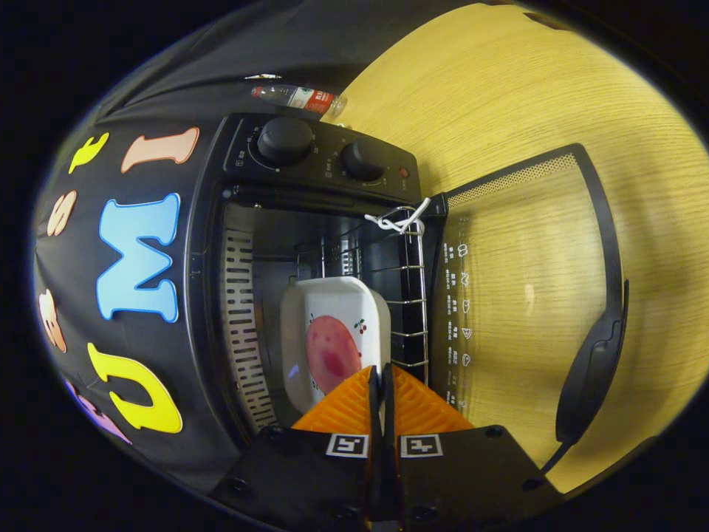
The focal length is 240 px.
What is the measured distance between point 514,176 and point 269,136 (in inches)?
7.02

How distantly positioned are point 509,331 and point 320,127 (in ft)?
0.727

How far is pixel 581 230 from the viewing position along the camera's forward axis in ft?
0.311

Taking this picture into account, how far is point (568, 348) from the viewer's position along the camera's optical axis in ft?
0.306

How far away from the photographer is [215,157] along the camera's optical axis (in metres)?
0.116

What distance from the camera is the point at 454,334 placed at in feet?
0.568

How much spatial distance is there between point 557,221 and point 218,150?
8.98 inches

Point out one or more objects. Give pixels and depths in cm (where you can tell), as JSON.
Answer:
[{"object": "black toaster oven", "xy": [321, 159], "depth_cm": 15.0}, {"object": "open glass door", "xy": [537, 295]}]

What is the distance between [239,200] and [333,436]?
149 millimetres

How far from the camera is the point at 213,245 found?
0.131m

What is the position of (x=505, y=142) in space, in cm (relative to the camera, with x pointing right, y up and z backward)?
(12.1, 12.2, -14.3)

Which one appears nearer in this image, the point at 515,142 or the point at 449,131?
the point at 515,142

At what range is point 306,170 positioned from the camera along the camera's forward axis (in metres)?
0.143

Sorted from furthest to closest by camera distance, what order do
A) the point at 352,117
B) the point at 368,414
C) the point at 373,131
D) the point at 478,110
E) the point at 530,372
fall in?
the point at 352,117 > the point at 373,131 > the point at 478,110 > the point at 530,372 > the point at 368,414

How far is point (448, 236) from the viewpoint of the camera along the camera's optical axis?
0.190m

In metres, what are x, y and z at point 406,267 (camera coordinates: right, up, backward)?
(0.035, -0.001, -0.159)

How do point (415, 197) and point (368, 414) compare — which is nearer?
point (368, 414)

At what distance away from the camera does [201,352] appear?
4.52 inches
